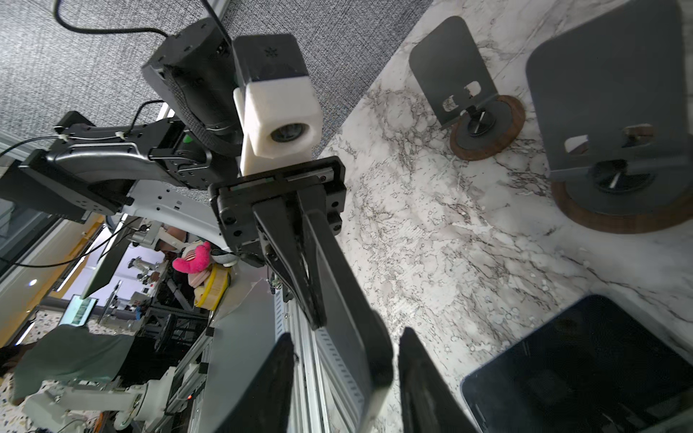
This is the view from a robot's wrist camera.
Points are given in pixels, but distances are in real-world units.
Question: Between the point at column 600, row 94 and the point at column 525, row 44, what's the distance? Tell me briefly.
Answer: Just about 0.249 m.

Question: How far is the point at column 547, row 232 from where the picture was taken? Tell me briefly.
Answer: 0.237 m from the camera.

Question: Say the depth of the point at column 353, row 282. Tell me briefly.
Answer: Roughly 0.092 m from the viewpoint.

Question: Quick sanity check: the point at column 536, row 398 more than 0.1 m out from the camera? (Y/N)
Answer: Y

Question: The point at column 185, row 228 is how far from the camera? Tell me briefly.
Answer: Close to 0.452 m.

